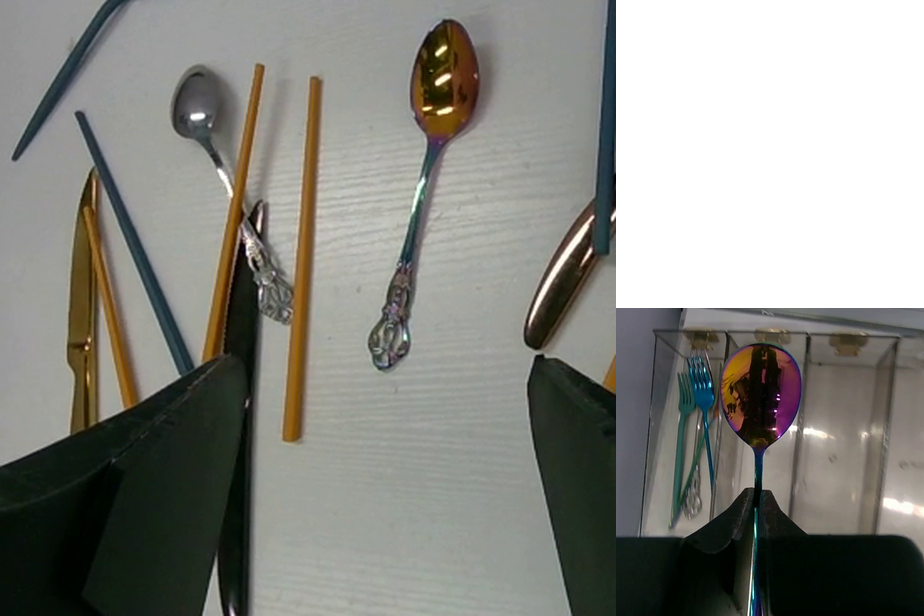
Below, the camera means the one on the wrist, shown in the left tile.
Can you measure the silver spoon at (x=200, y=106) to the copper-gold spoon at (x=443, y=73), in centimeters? 14.2 centimeters
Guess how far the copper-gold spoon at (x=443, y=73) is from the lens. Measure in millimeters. 287 millimeters
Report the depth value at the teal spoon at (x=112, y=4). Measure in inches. 16.1 inches
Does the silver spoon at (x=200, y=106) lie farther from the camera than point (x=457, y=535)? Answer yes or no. yes
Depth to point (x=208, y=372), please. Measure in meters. 0.132 meters
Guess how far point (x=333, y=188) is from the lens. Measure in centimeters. 33.3 centimeters
